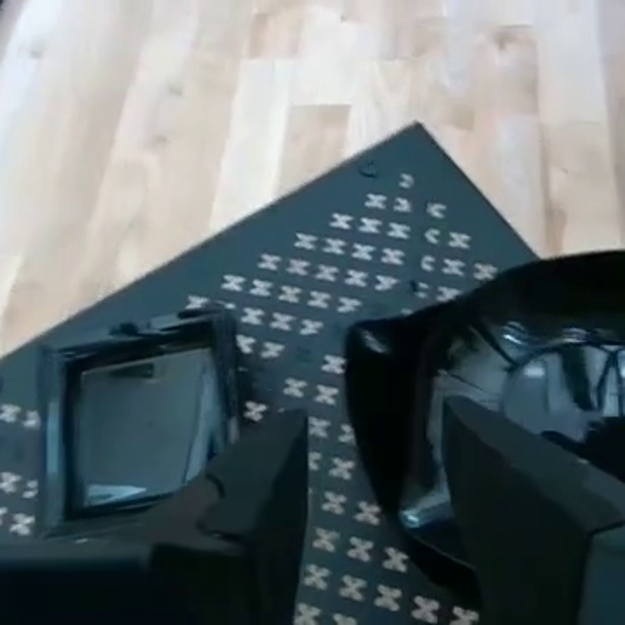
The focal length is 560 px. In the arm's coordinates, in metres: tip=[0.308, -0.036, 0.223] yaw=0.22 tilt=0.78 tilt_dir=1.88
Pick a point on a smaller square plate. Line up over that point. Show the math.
Smaller square plate: pixel (134, 417)
Going straight down, the gripper lands at: (371, 478)
Error right in the image ≈ -0.073 m
Error up in the image ≈ 0.016 m
Image right, in the arm's axes = (cos(yaw), sin(yaw)) = (cos(0.22), sin(0.22)) = (0.976, 0.218)
Image up, in the arm's axes = (-sin(yaw), cos(yaw)) = (-0.218, 0.976)
Move = error right × image right + error up × image up = -0.073 × (0.976, 0.218) + 0.016 × (-0.218, 0.976) = (-0.075, 0.000) m
Target = tip + move = (0.308, -0.036) + (-0.075, 0.000) = (0.233, -0.036) m
Length of the move = √((-0.075)² + 0.000²) = 0.075 m
Already lined up (within 0.02 m)? 0.075 ≥ 0.02, so no
